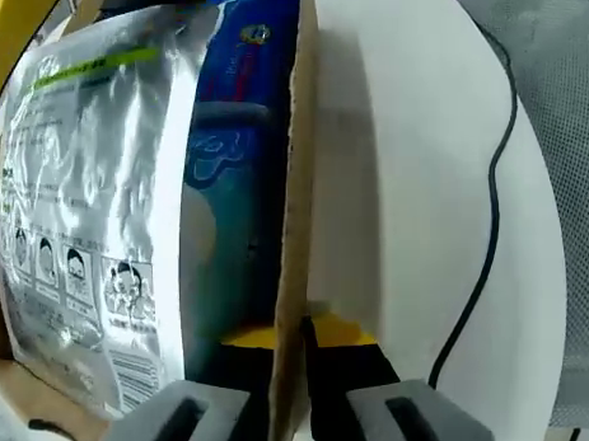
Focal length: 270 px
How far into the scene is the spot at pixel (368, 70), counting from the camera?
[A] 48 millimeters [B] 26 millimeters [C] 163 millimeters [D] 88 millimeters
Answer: [C]
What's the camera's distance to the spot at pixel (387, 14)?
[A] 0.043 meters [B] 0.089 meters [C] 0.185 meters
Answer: [C]
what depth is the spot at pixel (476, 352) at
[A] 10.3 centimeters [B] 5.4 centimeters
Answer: [A]
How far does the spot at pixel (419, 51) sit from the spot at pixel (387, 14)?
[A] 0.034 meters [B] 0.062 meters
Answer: [B]
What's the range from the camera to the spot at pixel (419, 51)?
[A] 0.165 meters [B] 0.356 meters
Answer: [A]
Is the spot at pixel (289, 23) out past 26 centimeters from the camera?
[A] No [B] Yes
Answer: [A]
